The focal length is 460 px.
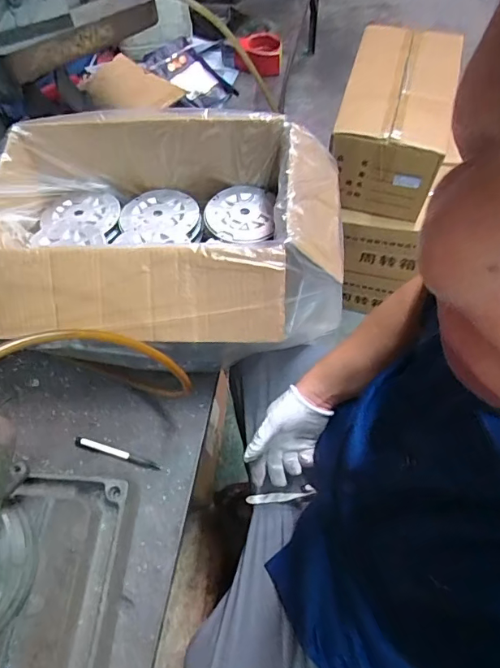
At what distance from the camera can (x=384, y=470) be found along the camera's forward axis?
356mm

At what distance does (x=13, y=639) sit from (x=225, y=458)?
2.756 ft

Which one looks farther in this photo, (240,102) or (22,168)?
(240,102)

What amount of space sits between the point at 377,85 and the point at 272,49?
25.3 centimetres

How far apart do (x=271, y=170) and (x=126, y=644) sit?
72.5 centimetres

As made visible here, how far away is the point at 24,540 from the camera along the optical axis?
1.803 feet

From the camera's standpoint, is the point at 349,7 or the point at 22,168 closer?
the point at 22,168

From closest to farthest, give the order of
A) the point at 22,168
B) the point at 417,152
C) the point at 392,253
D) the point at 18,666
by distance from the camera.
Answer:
1. the point at 18,666
2. the point at 22,168
3. the point at 417,152
4. the point at 392,253

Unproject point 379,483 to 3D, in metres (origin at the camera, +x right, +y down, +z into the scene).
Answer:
(0.101, 0.116, 0.357)

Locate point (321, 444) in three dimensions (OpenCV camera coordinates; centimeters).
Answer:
(10.0, 15.4, 63.7)

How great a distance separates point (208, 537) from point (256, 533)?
49.0cm

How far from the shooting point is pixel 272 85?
1058 mm

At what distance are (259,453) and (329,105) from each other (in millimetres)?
1839

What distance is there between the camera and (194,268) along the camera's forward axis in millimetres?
601

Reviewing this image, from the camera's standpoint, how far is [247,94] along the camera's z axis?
41.09 inches

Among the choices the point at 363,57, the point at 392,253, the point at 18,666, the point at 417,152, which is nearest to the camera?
the point at 18,666

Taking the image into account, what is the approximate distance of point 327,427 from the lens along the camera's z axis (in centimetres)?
63.4

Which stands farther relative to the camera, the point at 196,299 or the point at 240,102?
the point at 240,102

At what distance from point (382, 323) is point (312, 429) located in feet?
0.572

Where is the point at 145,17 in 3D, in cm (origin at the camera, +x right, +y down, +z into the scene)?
(-16.2, -49.0, 71.2)

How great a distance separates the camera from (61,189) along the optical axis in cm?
78.5

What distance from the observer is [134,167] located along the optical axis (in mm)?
790

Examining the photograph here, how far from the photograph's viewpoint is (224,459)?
1.348 meters
